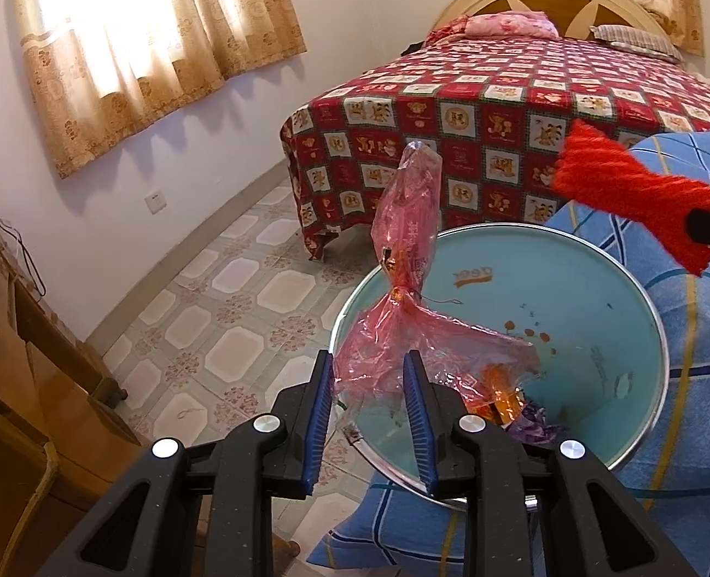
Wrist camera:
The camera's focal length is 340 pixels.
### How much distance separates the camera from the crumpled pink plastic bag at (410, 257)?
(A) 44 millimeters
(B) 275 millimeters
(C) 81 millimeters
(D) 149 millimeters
D

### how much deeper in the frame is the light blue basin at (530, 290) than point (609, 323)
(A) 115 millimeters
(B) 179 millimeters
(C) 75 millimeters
C

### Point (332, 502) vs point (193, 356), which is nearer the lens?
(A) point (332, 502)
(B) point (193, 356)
A

